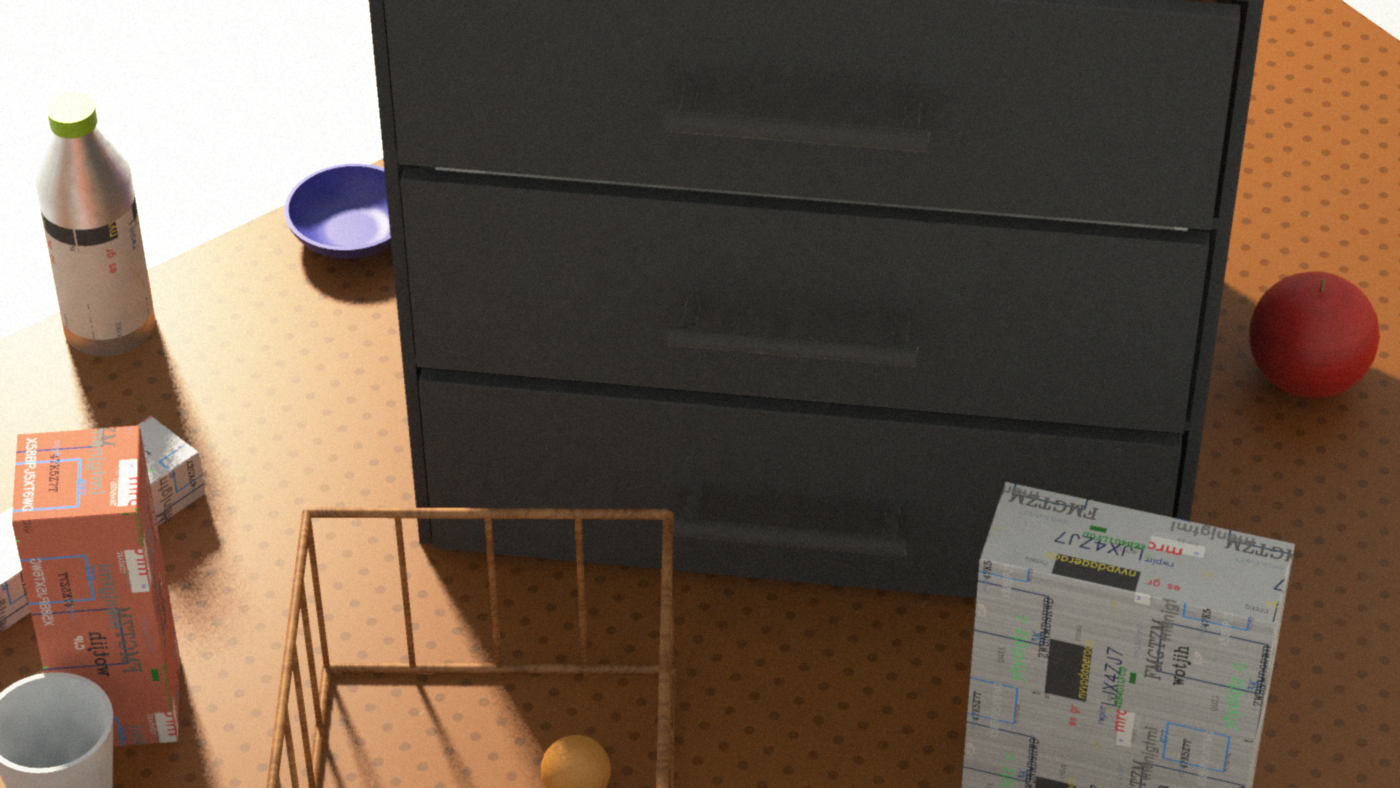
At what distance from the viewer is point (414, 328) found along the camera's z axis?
192.9 centimetres

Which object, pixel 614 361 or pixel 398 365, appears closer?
pixel 614 361

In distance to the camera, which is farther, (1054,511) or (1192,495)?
(1192,495)

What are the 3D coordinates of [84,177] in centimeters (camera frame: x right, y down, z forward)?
(-38.2, -13.4, 209.7)

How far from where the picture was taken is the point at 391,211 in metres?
1.88

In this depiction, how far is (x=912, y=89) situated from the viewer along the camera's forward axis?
1.76 m

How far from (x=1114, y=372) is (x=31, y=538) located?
0.60m

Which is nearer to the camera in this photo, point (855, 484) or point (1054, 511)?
point (1054, 511)

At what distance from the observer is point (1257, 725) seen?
5.940 ft

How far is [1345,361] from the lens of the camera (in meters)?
2.12

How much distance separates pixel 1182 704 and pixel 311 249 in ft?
2.37

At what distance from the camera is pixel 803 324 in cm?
188.8

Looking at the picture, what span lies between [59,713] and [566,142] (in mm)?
440

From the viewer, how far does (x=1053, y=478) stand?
1949 millimetres

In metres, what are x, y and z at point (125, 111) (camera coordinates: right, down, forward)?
(-0.632, -0.311, 3.714)

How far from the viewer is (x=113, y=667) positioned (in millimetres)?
1915

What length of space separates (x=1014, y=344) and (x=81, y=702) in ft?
1.84

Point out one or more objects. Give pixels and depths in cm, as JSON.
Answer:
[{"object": "bowl", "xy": [341, 211], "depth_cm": 228.7}]
